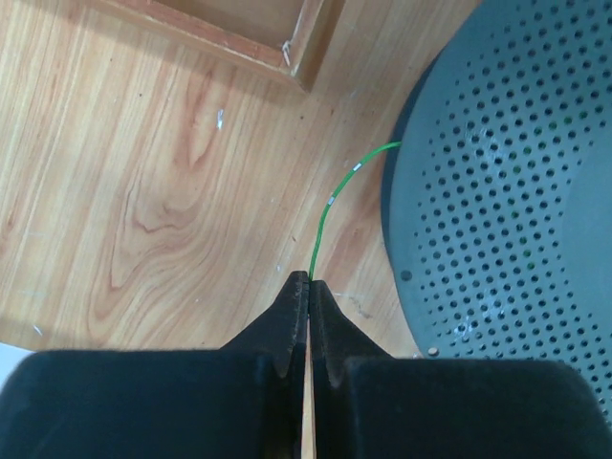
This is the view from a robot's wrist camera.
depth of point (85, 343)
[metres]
0.240 m
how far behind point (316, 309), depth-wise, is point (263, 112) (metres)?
0.095 m
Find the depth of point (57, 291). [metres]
0.235 m
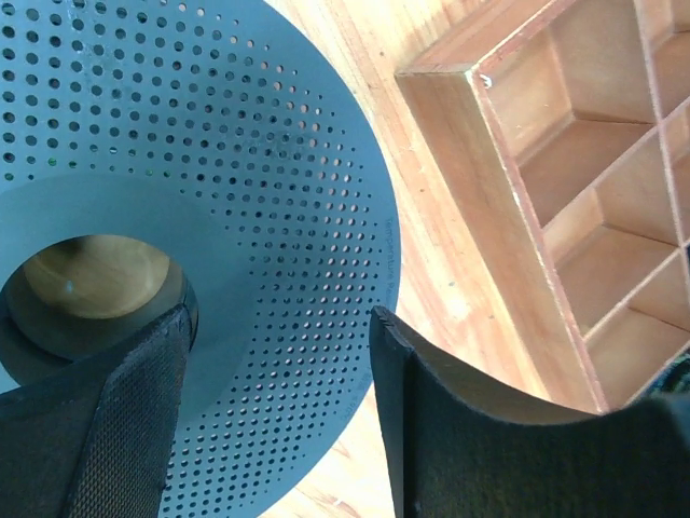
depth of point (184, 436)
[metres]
0.149 m
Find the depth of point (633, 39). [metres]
0.217 m
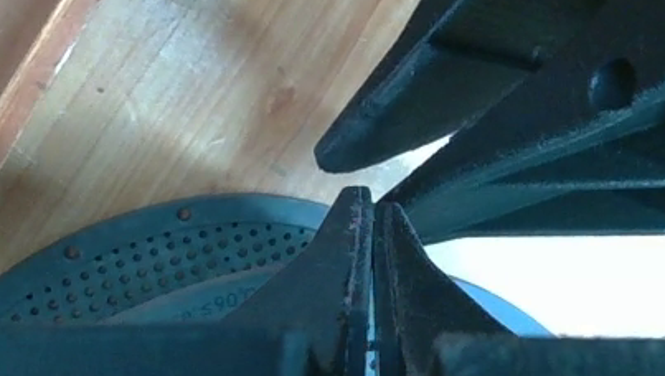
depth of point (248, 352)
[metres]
0.035 m
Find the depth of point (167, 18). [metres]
0.188 m
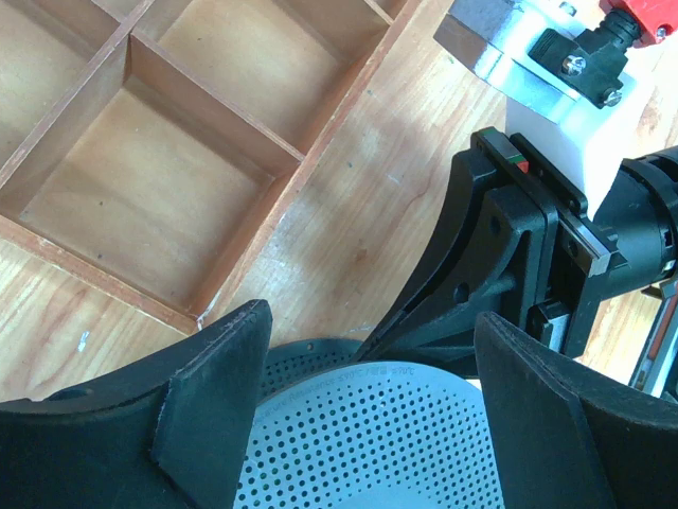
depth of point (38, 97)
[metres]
0.205 m
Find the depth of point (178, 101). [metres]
0.218 m
